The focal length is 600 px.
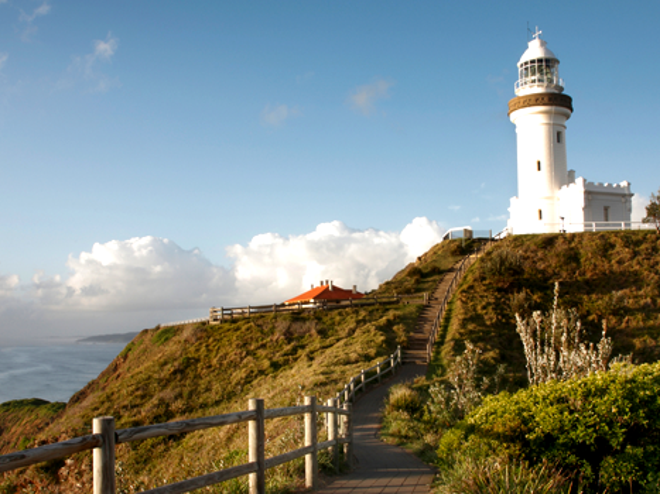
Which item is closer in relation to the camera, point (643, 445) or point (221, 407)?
point (643, 445)

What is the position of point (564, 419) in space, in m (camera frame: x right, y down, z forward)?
(3.00, 2.21, 7.52)

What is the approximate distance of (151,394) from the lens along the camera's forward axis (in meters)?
28.8

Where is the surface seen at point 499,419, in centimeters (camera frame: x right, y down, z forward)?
(225, 230, 784)

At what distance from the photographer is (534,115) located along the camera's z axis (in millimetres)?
45674

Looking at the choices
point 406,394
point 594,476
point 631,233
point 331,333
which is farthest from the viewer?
point 631,233

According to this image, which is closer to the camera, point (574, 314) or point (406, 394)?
point (406, 394)

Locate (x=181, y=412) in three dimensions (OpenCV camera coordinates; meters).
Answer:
(-6.38, 7.17, 26.04)

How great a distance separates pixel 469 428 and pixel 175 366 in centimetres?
2538

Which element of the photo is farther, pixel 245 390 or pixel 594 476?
pixel 245 390

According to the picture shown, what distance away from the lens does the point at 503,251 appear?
37199 mm

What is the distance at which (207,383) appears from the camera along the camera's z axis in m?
28.7

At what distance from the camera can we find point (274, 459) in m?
7.03

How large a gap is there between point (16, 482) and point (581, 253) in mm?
33662

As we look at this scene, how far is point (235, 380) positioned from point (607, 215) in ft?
104

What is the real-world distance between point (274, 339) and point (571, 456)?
84.9 feet

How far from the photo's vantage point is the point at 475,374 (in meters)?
22.3

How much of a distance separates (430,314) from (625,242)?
16.2 meters

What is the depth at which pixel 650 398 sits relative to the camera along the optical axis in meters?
7.57

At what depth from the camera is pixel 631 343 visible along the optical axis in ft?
94.0

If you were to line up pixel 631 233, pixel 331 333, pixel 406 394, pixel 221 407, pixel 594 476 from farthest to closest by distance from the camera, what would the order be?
pixel 631 233 > pixel 331 333 > pixel 221 407 > pixel 406 394 > pixel 594 476

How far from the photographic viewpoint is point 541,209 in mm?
45559

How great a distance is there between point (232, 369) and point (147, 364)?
6602mm
